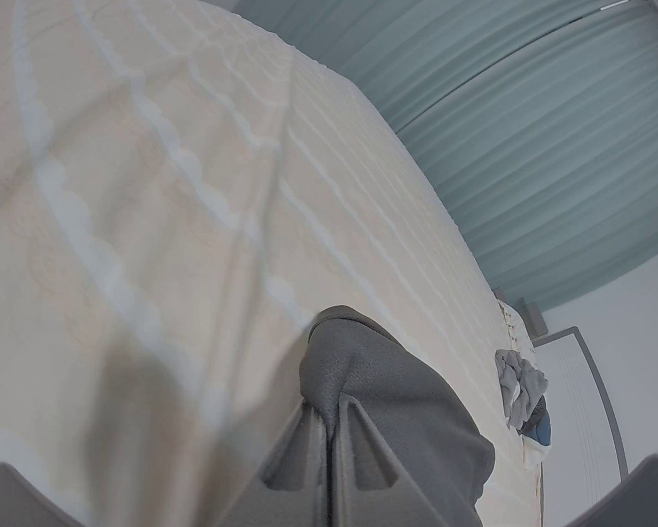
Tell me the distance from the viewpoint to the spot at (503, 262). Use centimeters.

Maybe 139.6 centimeters.

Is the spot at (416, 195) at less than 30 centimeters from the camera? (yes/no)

no

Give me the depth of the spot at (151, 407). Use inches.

About 2.6 inches.

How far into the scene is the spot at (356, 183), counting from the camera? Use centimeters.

About 31.4 centimeters from the camera.

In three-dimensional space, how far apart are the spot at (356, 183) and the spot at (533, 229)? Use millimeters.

They're about 1568 millimeters apart.

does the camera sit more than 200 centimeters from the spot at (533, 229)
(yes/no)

no

